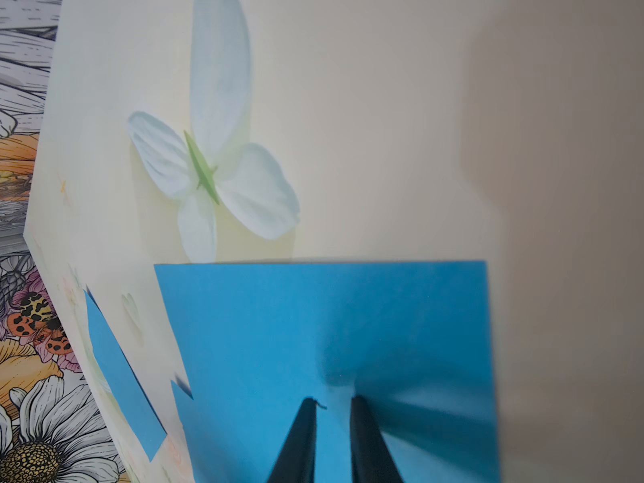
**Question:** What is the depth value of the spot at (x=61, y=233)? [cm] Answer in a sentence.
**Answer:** Seen from the camera, the spot at (x=61, y=233) lies at a depth of 34.3 cm.

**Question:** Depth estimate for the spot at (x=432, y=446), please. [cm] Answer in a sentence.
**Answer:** The range from the camera to the spot at (x=432, y=446) is 7.8 cm.

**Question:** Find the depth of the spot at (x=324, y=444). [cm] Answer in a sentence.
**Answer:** The spot at (x=324, y=444) has a depth from the camera of 11.1 cm.

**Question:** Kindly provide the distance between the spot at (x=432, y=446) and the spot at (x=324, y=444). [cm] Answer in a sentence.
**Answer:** In the real scene, the spot at (x=432, y=446) and the spot at (x=324, y=444) are separated by 5.1 cm, point to point.

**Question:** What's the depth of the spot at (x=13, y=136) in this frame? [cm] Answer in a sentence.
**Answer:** The camera sees the spot at (x=13, y=136) at a depth of 29.7 cm.

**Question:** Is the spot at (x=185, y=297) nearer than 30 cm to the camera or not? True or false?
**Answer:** true

